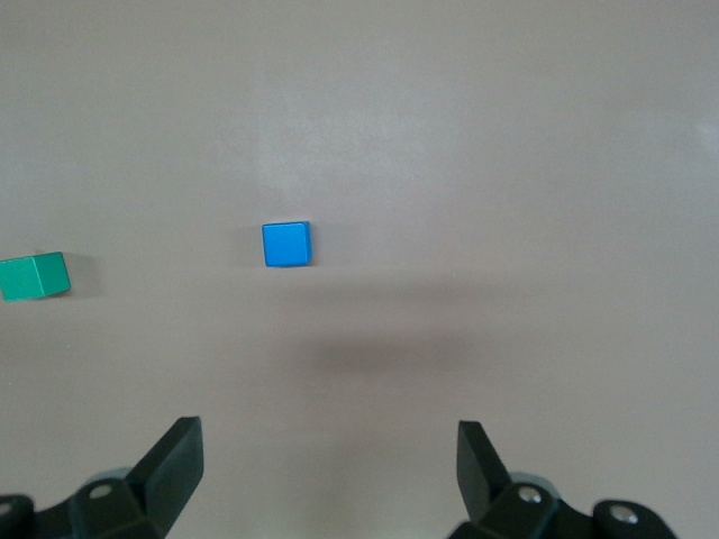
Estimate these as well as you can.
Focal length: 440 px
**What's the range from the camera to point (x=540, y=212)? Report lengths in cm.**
54.6 cm.

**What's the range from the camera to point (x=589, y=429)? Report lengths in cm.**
59.1 cm.

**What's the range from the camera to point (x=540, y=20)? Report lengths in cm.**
51.1 cm.

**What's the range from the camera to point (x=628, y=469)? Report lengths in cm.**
60.0 cm.

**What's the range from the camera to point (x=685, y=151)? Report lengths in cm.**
53.4 cm.

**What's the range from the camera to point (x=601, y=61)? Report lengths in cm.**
51.8 cm.

